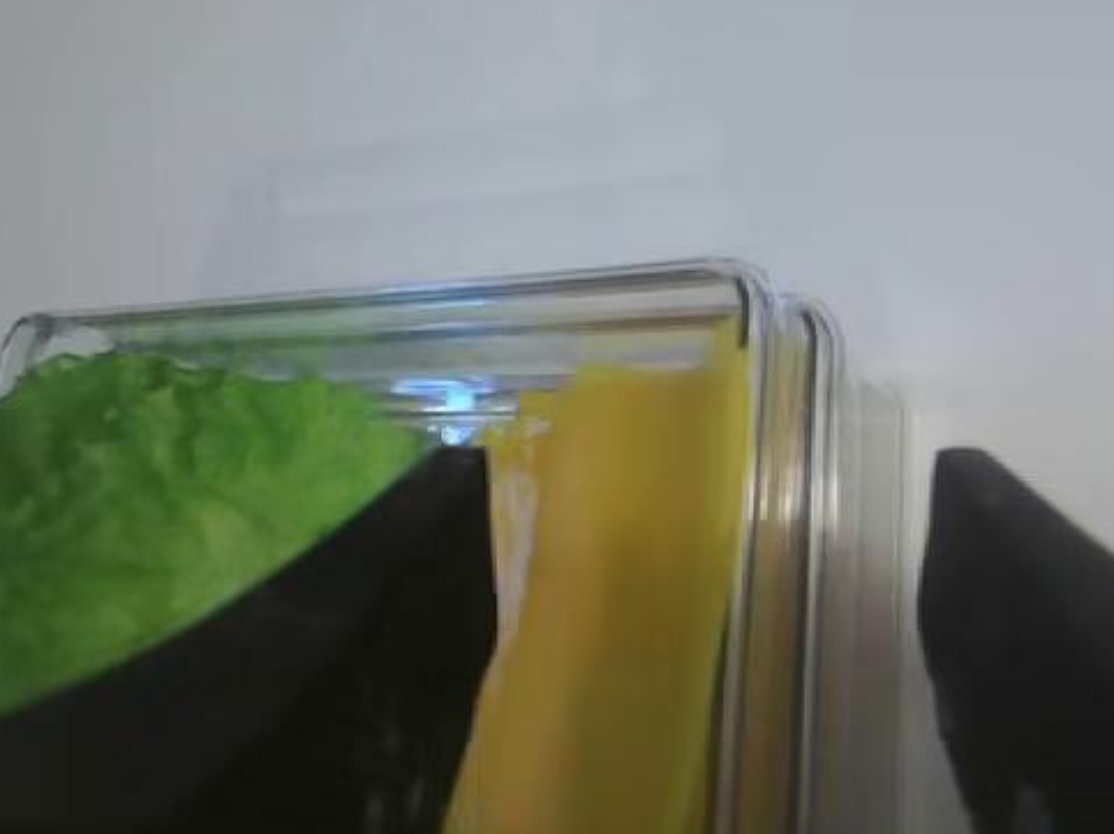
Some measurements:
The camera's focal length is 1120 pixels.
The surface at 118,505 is five centimetres above the work surface.
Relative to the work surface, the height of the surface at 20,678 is six centimetres.
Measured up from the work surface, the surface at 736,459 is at seven centimetres.
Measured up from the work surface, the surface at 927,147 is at zero centimetres.
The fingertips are ten centimetres off the work surface.
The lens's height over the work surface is twenty-one centimetres.
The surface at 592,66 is zero centimetres above the work surface.
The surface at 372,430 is three centimetres above the work surface.
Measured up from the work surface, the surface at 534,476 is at four centimetres.
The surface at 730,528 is seven centimetres above the work surface.
